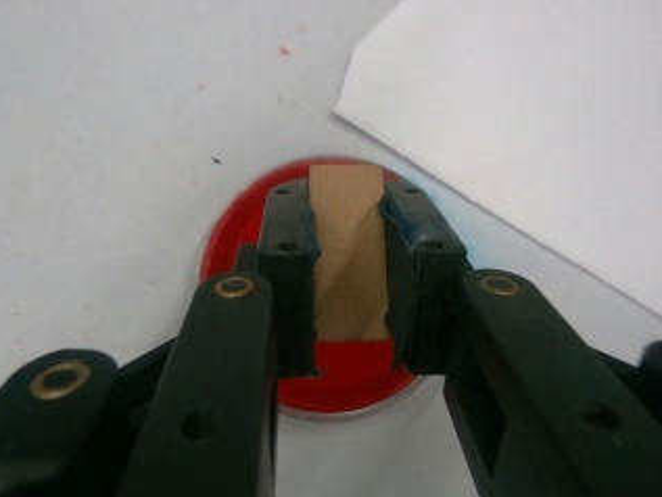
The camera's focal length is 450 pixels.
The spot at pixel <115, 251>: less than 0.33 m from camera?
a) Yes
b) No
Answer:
a
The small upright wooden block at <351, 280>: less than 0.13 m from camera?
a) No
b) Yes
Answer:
b
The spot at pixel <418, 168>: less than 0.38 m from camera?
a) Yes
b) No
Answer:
a
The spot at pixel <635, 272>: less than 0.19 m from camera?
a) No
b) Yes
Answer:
b
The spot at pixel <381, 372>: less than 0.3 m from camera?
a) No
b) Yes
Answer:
b
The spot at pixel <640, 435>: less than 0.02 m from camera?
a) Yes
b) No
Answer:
b
